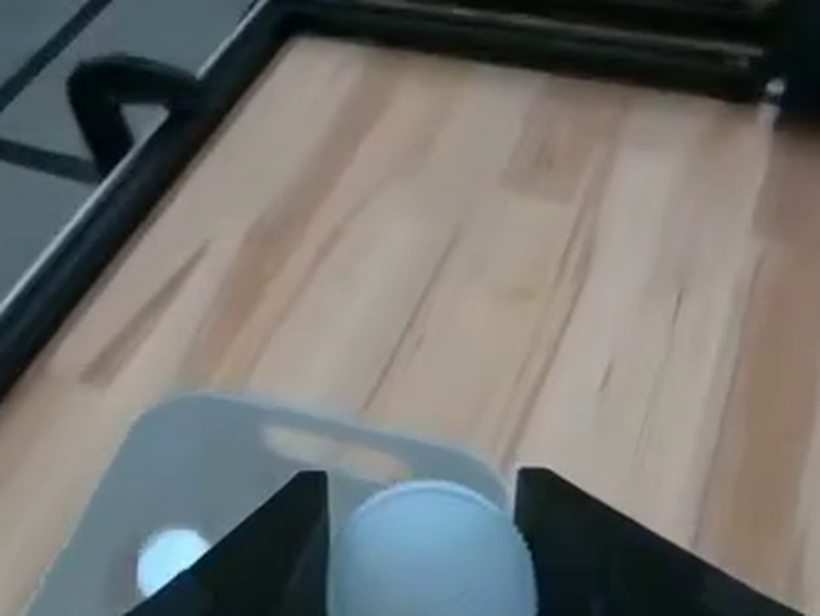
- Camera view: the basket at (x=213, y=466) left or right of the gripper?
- Left.
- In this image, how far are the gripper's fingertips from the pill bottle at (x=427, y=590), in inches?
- 0.7in.
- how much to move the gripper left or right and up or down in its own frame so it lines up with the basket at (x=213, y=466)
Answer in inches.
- 2.8in left, 3.7in down.
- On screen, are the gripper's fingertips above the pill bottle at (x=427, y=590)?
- Yes.
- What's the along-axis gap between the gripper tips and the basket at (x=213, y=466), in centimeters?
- 19.9cm.
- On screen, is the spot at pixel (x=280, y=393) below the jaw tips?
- No.
